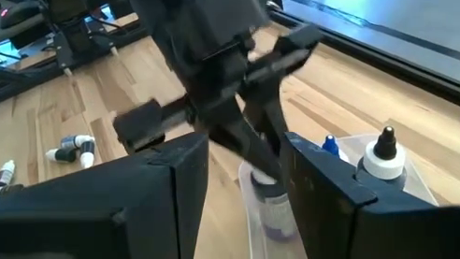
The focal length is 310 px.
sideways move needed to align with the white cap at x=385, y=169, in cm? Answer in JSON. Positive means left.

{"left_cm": -10.9}

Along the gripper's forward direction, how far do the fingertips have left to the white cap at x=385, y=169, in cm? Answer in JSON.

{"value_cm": 8.9}

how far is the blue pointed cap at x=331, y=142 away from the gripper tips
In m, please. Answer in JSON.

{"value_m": 0.133}

